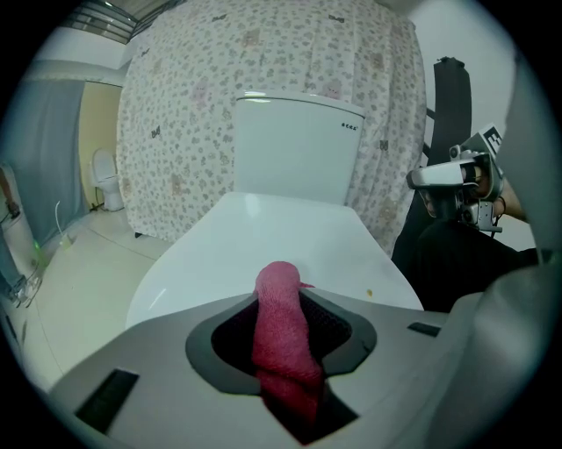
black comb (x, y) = black comb not visible
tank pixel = <293, 145>
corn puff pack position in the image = can't see any corn puff pack
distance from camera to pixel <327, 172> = 333mm
